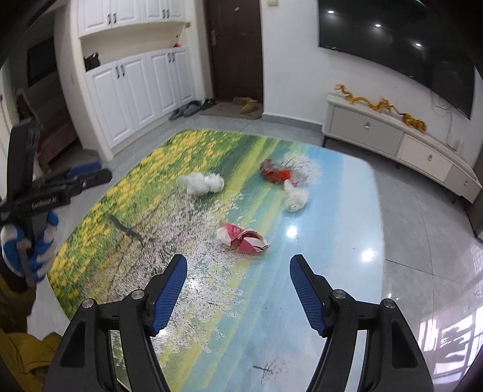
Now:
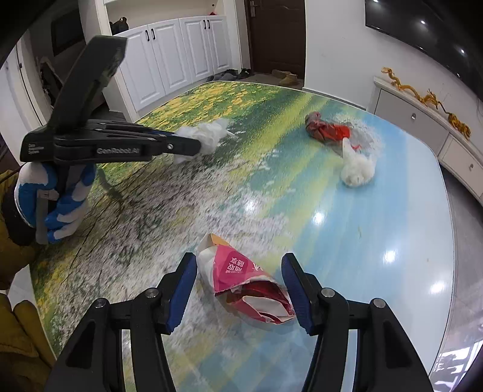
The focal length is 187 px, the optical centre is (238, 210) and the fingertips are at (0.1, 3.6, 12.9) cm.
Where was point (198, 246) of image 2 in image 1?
[204, 260]
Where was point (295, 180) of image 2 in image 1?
[255, 213]
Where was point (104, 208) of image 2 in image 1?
[128, 245]
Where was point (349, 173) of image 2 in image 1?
[289, 204]
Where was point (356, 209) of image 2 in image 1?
[296, 226]
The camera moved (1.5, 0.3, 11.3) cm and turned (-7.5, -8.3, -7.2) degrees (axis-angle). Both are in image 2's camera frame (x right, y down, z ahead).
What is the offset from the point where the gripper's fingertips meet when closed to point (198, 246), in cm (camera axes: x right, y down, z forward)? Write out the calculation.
Match in image 1: (204, 260)
Lens distortion: small
Corrected for the turn = (204, 260) rotated by (7.5, 8.3, 7.2) degrees = (228, 231)
Disparity in x = 228 - 198 = 30 px
Pixels from centre = 228 - 238 = -10 px
Depth = (focal length * move right - pixels from centre * move ahead) / disparity = (187 * 1.5 - (-10) * 11.3) / 30 = (280.5 - (-113)) / 30 = 393.5 / 30 = 13.1 cm
Right of the camera = (x - centre x) * depth / focal length = (198 - 238) * 13.1 / 187 = -2.8 cm
Down from the camera = (y - centre y) * depth / focal length = (246 - 210) * 13.1 / 187 = 2.5 cm
From the fingertips = (right, down, depth) - fingertips = (-2.8, 2.5, 13.1) - (0.1, 3.6, 12.9) = (-2.9, -1.1, 0.2) cm
Between the fingers? maybe
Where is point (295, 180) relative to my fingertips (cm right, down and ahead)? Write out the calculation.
Match in image 1: (255, 213)
Lens distortion: too large to triangulate
Depth by eye ≈ 17.6 cm
Right of the camera ≈ 5.6 cm
Down from the camera ≈ -2.9 cm
From the fingertips = (right, down, depth) - fingertips = (5.6, -2.9, 17.6) - (0.1, 3.6, 12.9) = (5.5, -6.5, 4.7) cm
Between the fingers? no
